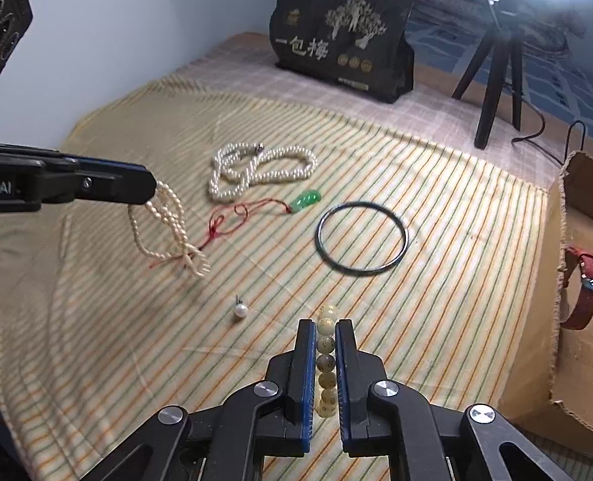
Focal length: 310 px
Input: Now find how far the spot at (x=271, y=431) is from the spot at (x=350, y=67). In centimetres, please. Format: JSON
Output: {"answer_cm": 42.5}
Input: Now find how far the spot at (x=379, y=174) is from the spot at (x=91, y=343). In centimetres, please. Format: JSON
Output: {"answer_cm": 29.0}
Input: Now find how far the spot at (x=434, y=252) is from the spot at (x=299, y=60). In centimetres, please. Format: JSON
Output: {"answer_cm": 36.9}
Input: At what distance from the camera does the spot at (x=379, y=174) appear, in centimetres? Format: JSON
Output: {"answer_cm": 27.8}
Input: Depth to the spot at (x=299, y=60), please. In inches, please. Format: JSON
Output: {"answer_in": 16.7}
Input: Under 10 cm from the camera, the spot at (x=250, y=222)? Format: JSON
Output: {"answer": false}
